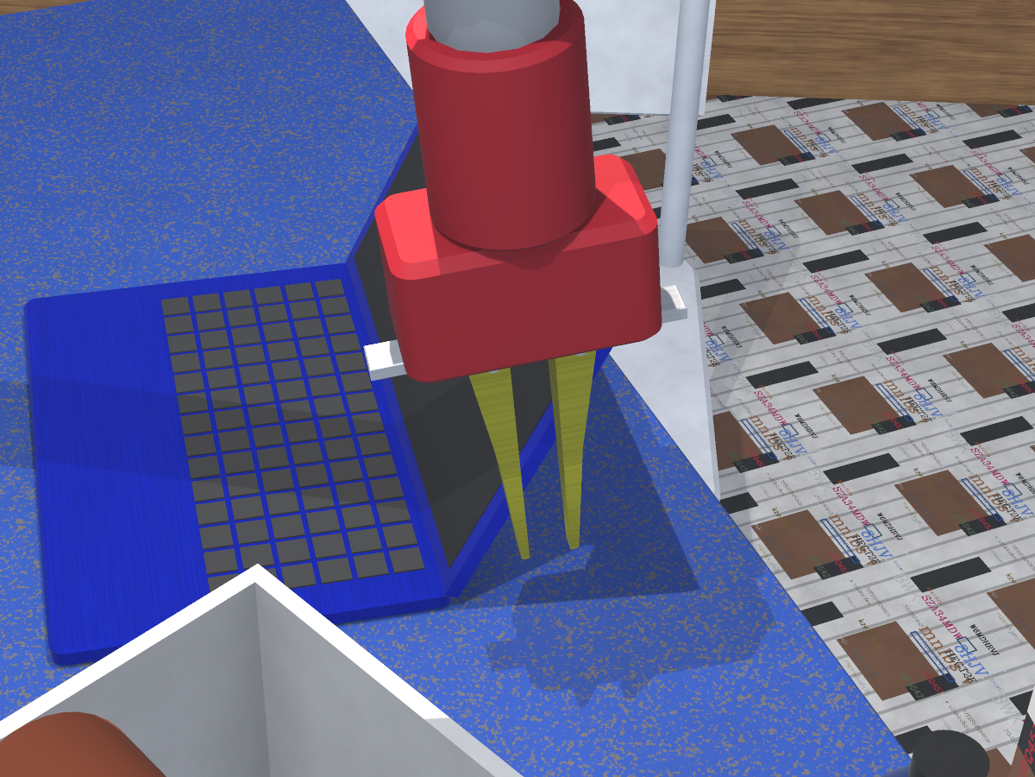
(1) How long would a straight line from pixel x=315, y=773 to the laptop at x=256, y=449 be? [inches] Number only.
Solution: 11.8
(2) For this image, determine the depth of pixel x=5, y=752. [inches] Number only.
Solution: 26.6
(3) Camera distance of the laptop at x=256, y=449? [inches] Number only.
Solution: 42.3
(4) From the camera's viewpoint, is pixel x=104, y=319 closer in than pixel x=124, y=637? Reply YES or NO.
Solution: NO
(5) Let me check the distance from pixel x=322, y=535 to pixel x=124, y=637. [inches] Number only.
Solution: 4.7
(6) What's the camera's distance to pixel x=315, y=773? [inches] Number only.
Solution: 31.9
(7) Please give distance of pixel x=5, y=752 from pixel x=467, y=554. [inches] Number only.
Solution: 13.5
